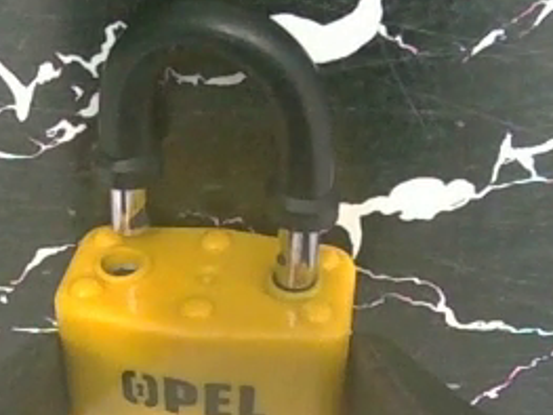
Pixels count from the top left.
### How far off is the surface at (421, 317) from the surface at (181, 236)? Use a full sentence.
As the crow flies, the surface at (181, 236) to the surface at (421, 317) is 1.9in.

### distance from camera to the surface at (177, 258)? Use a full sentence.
From where the picture was taken, the surface at (177, 258) is about 5.4in away.

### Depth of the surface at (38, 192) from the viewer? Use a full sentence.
The distance from the camera to the surface at (38, 192) is 5.8in.

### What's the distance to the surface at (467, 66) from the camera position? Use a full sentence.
The distance from the camera to the surface at (467, 66) is 5.1in.

